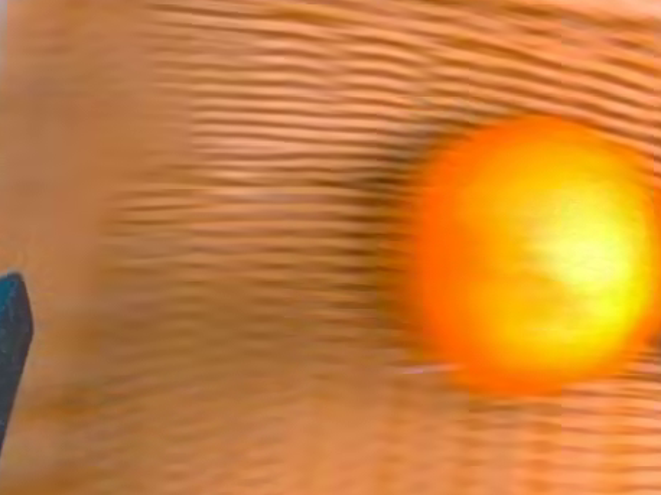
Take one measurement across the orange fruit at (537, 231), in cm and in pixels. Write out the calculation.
Real size ≈ 7.2 cm
Opposite edges: (505, 121), (582, 380)
Size in pixels = √((582 − 505)² + (380 − 121)²) = 270 px
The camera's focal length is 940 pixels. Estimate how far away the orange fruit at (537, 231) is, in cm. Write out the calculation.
Distance from the camera = focal length × real size ÷ size in pixels = 940 × 7.2 ÷ 270 = 25.1 cm
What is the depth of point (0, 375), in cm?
10.8
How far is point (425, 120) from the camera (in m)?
0.286
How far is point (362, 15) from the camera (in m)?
0.258
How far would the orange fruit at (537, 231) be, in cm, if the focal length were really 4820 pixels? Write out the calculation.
Distance from the camera = focal length × real size ÷ size in pixels = 4820 × 7.2 ÷ 270 = 128.5 cm
